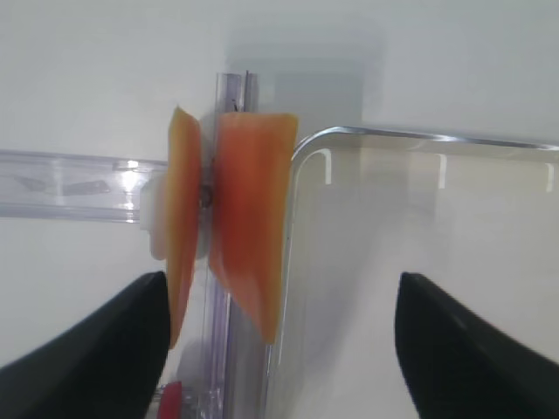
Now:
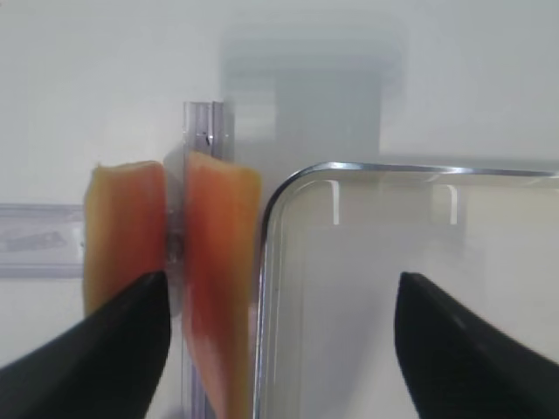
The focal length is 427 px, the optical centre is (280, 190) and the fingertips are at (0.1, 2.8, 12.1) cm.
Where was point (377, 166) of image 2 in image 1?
[378, 131]
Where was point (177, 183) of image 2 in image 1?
[208, 143]
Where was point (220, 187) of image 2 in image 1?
[261, 133]
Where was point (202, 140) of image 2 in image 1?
[231, 105]
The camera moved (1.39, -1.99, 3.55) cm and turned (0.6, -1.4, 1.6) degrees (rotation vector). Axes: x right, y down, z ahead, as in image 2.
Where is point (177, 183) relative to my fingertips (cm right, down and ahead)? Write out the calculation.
Same point in image 1: (208, 143)
Lens distortion: small
Without the rotation = (208, 143) rotated by (-0.6, 1.4, -1.6) degrees = (218, 150)
Disparity in x = 218 − 177 = 41 px
Pixels from centre = 218 − 280 = -62 px
Depth = (focal length × move right − pixels from centre × move ahead) ÷ disparity = (427 × 1.39 − (-62) × 3.55) ÷ 41 = (593.53 − (-220.1)) ÷ 41 = 813.63 ÷ 41 = 19.8 cm
Right of the camera = (x − centre x) × depth ÷ focal length = (177 − 280) × 19.8 ÷ 427 = -4.8 cm
Down from the camera = (y − centre y) × depth ÷ focal length = (183 − 190) × 19.8 ÷ 427 = -0.3 cm
From the fingertips = (right, down, depth) − fingertips = (-4.8, -0.3, 19.8) − (0.1, 2.8, 12.1) = (-4.9, -3.1, 7.7) cm
If I closed now, would that point be between the fingertips? no
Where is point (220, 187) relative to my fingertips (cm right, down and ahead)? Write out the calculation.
Same point in image 1: (261, 133)
Lens distortion: small
Without the rotation = (261, 133) rotated by (-0.6, 1.4, -1.6) degrees = (270, 138)
Disparity in x = 270 − 220 = 50 px
Pixels from centre = 270 − 280 = -10 px
Depth = (focal length × move right − pixels from centre × move ahead) ÷ disparity = (427 × 1.39 − (-10) × 3.55) ÷ 50 = (593.53 − (-35.5)) ÷ 50 = 629.03 ÷ 50 = 12.6 cm
Right of the camera = (x − centre x) × depth ÷ focal length = (220 − 280) × 12.6 ÷ 427 = -1.8 cm
Down from the camera = (y − centre y) × depth ÷ focal length = (187 − 190) × 12.6 ÷ 427 = -0.1 cm
From the fingertips = (right, down, depth) − fingertips = (-1.8, -0.1, 12.6) − (0.1, 2.8, 12.1) = (-1.9, -2.9, 0.5) cm
If I closed now, would that point be between the fingertips? no
